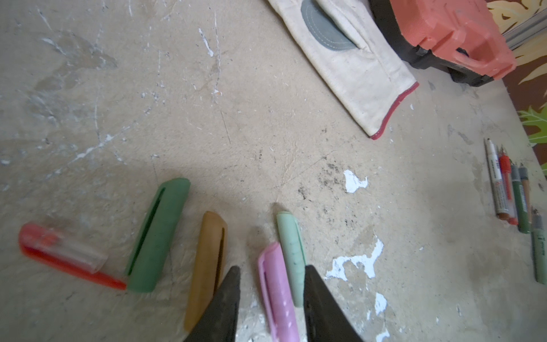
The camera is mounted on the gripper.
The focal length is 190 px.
Q1. Still short of the brown cap seen at (207, 267) after the jaws advance 30 mm straight ahead? Answer yes or no.
A1. no

Q2. Looking at the gripper, is the pale green cap seen at (291, 251) off to its left or its right?
A2. right

Q3. Looking at the image, how far left or right of the fingertips is the red cap seen at (59, 254) (mm)? A rough figure will do.
A3. 102 mm to the left

Q4. Camera view: the brown cap seen at (207, 267) left or right of the gripper?
A4. left

Q5. Tell me how far into the scene the pale green cap seen at (291, 251) sits, measured from the camera. Give it in mm. A rough figure will do.
A5. 131 mm

Q6. Does the direction the gripper faces take it within 17 mm of the pink pen cap seen at (277, 292)? Answer yes or no.
A6. no

Q7. The dark green cap seen at (157, 234) is on the left or the right of the end effector?
A7. left

Q8. How far does the arm still need to advance before the fingertips are even with the dark green cap seen at (157, 234) (mm)? A rough figure will do.
A8. 15 mm

